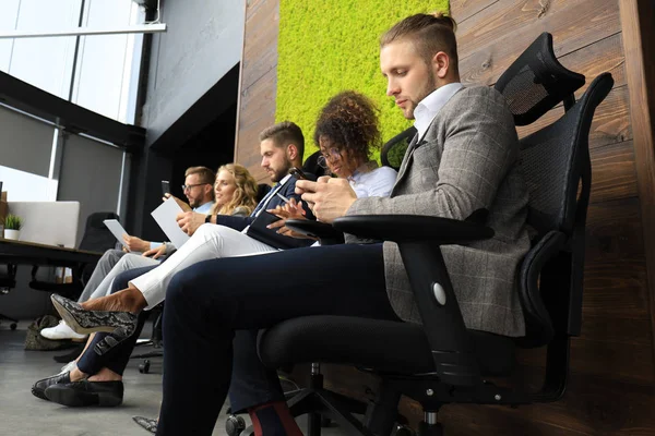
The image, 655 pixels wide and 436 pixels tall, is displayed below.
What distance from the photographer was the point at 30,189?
610cm

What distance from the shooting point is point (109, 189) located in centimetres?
709

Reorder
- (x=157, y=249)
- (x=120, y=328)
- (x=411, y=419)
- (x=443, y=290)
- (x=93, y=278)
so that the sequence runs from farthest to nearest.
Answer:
(x=93, y=278) > (x=157, y=249) > (x=411, y=419) > (x=120, y=328) > (x=443, y=290)

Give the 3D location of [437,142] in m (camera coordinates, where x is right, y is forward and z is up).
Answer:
(0.21, 0.94, 0.14)

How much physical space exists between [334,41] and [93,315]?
1605 mm

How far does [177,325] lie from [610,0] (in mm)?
1218

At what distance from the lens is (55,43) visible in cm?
639

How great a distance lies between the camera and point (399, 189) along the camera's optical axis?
0.98 metres

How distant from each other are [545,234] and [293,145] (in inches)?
55.7

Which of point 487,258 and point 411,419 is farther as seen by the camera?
point 411,419

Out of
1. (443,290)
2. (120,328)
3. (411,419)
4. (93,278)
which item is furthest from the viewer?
(93,278)

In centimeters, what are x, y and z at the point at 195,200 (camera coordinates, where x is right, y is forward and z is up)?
(-79, 295, 11)

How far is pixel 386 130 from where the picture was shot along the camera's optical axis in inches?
74.4

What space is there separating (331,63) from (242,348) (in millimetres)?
1465

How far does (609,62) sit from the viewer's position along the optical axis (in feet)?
3.83

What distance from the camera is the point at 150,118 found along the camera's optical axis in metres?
7.12

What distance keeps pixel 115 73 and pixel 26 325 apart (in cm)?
390

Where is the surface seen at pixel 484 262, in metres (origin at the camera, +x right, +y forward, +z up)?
(0.25, 0.77, -0.07)

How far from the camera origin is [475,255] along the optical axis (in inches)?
30.6

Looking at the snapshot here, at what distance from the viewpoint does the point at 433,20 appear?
43.6 inches

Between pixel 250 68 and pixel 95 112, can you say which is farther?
pixel 95 112

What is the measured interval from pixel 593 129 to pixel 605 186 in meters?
0.15

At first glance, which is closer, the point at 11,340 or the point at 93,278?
the point at 93,278
